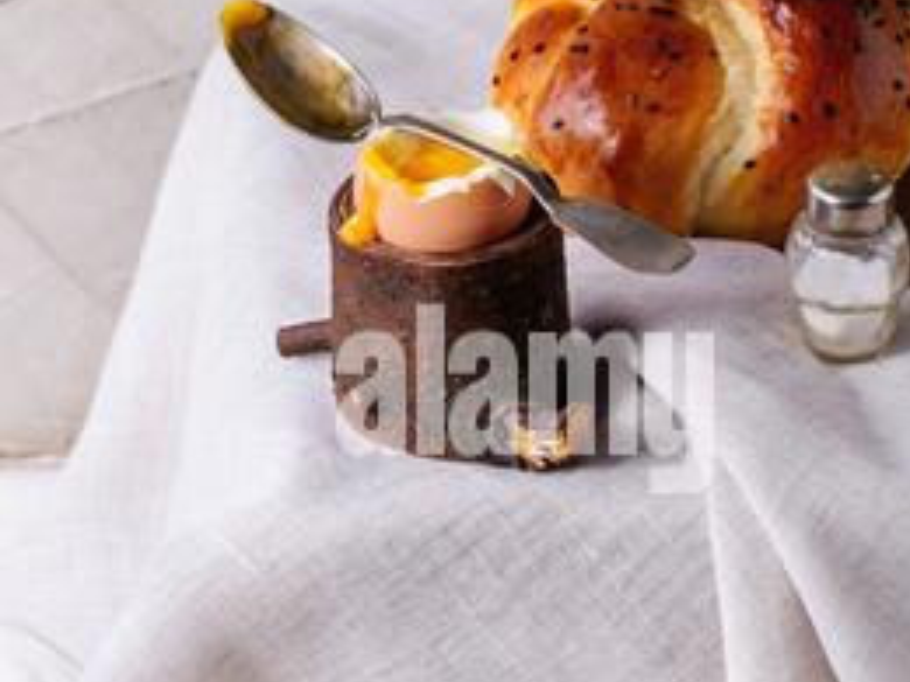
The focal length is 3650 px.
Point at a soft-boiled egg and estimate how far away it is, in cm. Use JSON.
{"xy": [435, 190], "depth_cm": 98.7}
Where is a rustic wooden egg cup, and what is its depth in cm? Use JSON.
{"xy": [467, 306], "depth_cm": 98.6}
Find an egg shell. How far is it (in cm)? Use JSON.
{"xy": [446, 215], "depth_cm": 98.5}
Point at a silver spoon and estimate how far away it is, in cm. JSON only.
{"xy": [358, 113], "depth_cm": 104.3}
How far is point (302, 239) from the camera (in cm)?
110.6
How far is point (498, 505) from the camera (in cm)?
98.6
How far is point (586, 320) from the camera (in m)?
1.04
